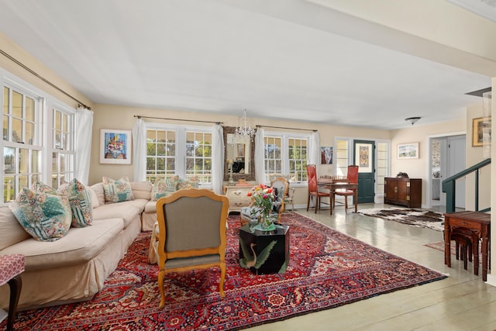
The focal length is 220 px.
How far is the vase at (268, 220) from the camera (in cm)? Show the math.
Opposite edges: (268, 211), (268, 231)
True size ≈ 24.8 cm
Size in the image = 231 - 211 = 20 px
Distance from the camera = focal length × true size / size in the image = 220 × 24.8 / 20 = 272.8 cm
